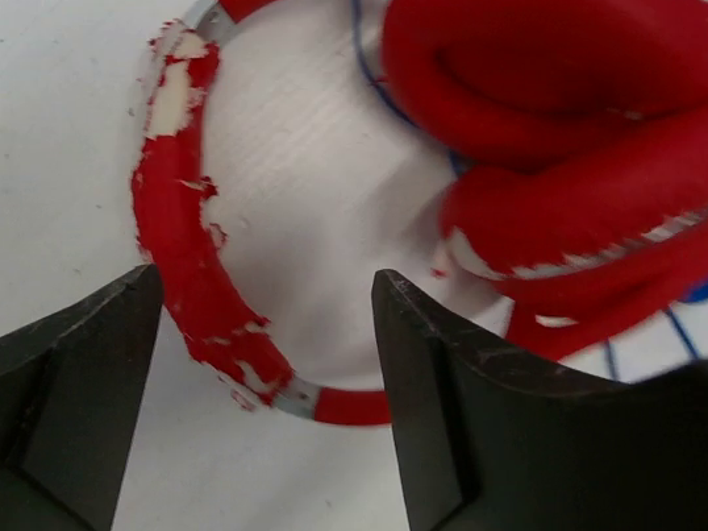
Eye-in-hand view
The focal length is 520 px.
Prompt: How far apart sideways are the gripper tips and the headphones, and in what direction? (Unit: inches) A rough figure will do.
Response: right 3

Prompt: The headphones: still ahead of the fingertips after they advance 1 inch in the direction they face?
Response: yes

